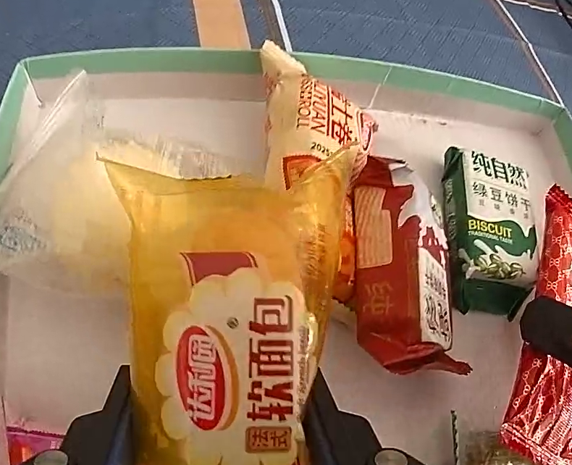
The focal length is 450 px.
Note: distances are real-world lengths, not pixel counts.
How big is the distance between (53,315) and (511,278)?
7.21 inches

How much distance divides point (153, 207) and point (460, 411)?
0.148 m

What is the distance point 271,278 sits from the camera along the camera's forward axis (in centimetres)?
9.1

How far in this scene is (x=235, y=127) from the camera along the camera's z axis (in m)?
0.196

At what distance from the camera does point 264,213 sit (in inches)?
3.94

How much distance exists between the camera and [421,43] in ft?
0.815

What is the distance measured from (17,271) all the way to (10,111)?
7.9 centimetres

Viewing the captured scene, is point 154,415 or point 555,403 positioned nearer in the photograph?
point 154,415

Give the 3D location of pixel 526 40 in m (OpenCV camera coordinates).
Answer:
(0.194, -0.151, 0.290)

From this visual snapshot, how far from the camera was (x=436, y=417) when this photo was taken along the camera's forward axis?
0.165m

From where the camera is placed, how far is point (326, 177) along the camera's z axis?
11.8 cm

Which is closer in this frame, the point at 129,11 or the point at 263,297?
the point at 263,297

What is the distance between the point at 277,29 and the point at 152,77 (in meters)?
0.081

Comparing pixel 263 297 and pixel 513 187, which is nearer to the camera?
pixel 263 297

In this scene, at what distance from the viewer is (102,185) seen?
12.3cm

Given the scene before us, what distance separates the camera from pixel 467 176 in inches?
7.22

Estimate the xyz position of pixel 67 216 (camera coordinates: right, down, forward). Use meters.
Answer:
(-0.064, -0.005, 0.120)

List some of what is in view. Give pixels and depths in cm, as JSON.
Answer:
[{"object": "yellow bread packet", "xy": [233, 332], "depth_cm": 8.8}, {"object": "dark red packet", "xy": [407, 274], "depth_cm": 14.2}, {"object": "cream roll packet", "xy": [309, 115], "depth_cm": 15.4}, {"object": "green biscuit packet", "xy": [494, 231], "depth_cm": 17.3}]
